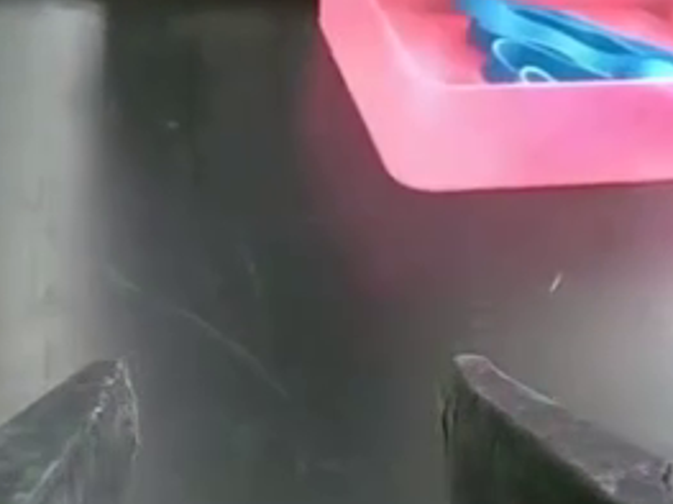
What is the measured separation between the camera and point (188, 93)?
447mm

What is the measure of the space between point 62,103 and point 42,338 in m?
0.157

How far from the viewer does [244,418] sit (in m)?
0.306

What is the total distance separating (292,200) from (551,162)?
0.126 meters

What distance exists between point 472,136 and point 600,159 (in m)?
0.075

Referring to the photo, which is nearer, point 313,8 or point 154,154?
point 154,154

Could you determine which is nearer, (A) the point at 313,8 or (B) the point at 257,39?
(B) the point at 257,39

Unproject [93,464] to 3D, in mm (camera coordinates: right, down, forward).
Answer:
(-24, 21, 81)

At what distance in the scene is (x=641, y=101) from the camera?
1.311 ft

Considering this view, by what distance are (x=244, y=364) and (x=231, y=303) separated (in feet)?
0.103

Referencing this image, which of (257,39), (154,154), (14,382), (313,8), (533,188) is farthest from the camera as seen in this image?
(313,8)

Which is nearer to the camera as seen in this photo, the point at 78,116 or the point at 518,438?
the point at 518,438

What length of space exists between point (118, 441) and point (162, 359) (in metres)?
0.232

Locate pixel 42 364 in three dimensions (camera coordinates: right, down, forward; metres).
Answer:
(-0.112, 0.043, 0.305)

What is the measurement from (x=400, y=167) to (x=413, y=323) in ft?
0.298

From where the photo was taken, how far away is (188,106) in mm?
437

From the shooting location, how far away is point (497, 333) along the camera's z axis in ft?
1.183

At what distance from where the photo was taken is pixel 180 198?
385mm

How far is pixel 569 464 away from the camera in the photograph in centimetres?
7.8

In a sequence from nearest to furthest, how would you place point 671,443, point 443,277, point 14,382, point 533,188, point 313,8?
point 14,382
point 671,443
point 443,277
point 533,188
point 313,8

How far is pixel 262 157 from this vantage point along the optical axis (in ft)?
1.368

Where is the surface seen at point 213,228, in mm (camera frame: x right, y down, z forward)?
(-57, -10, 375)

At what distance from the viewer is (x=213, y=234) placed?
0.372 m
